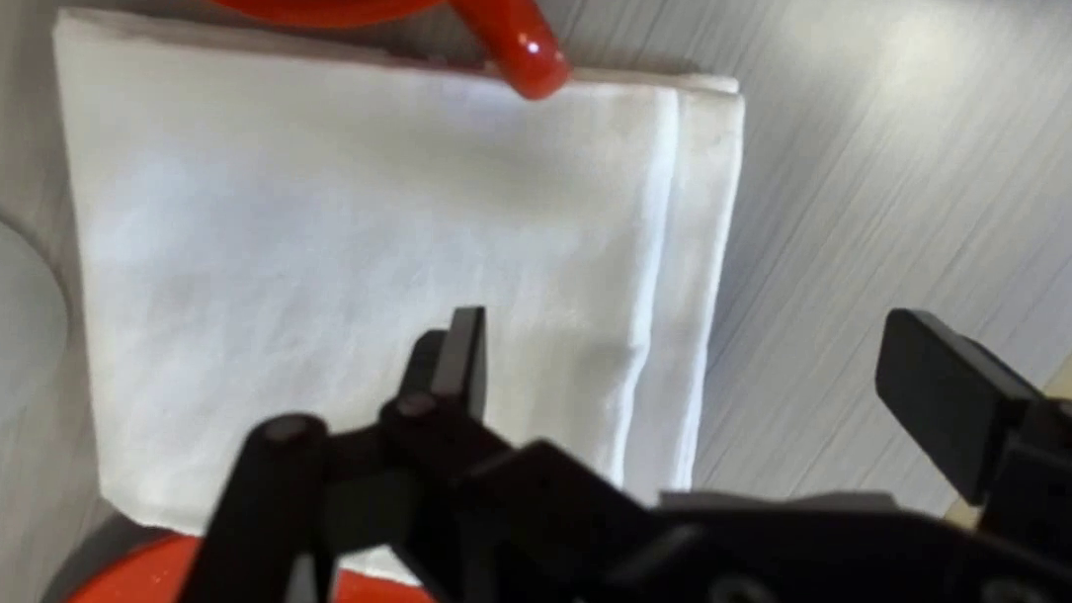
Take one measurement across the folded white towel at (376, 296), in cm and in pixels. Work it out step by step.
Actual size: about 16.7 cm
Endpoints: (80, 265), (709, 331)
Size in pixels = sqrt((709 - 80)^2 + (331 - 265)^2) = 632 px
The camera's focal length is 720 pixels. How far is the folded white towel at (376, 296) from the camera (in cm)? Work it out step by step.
Distance = focal length * actual size / size in pixels = 720 * 16.7 / 632 = 19.0 cm
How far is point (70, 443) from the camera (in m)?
0.24
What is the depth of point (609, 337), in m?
0.19
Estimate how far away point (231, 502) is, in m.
0.09
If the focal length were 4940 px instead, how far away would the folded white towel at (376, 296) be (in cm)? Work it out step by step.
Distance = focal length * actual size / size in pixels = 4940 * 16.7 / 632 = 130.5 cm
